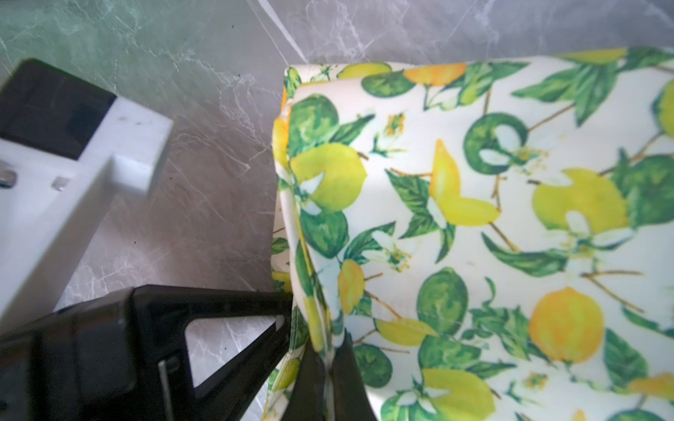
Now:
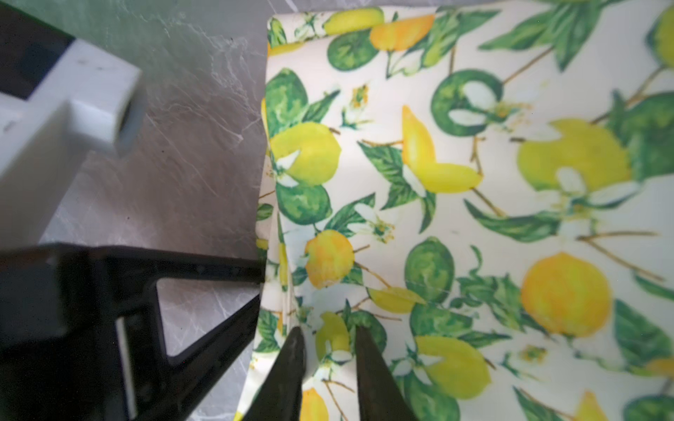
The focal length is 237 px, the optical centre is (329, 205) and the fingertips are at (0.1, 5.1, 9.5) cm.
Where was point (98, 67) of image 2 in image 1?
[137, 122]
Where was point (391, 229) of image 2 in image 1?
[407, 258]
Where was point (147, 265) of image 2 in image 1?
[181, 307]
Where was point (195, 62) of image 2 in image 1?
[204, 95]
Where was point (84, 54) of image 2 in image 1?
[124, 111]
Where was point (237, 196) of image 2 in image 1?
[244, 221]
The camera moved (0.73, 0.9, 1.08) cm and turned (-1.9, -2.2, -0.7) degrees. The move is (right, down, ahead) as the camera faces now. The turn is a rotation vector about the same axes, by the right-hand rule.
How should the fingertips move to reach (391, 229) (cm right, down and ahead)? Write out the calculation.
Match in image 1: (407, 258)
Lens distortion: small, but non-square pixels can throw off triangulation
Depth ~ 9.6 cm
Right of the camera = (x - centre x) * depth / focal length = (391 - 329) * 9.6 / 237 = 2.5 cm
Down from the camera = (y - centre y) * depth / focal length = (229 - 205) * 9.6 / 237 = 1.0 cm
From the fingertips = (right, down, depth) - fingertips = (2.5, 1.0, 9.6) - (0.1, 5.1, 9.5) = (2.4, -4.1, 0.1) cm
Between the fingers? no
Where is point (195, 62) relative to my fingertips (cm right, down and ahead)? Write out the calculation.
Match in image 1: (204, 95)
Lens distortion: small
Corrected for the turn = (204, 95) rotated by (1.9, 2.2, 0.7) degrees = (215, 86)
Shift in y = 86 - 62 = 24 px
Pixels from centre = 86 - 205 = -119 px
Depth = (focal length * move down - pixels from centre * move ahead) / shift = (237 * 0.9 - (-119) * 1.08) / 24 = (213.3 - (-128.52)) / 24 = 341.82 / 24 = 14.2 cm
Right of the camera ~ -8.0 cm
Down from the camera ~ -8.0 cm
From the fingertips = (right, down, depth) - fingertips = (-8.0, -8.0, 14.2) - (0.1, 5.1, 9.5) = (-8.1, -13.1, 4.7) cm
Between the fingers? no
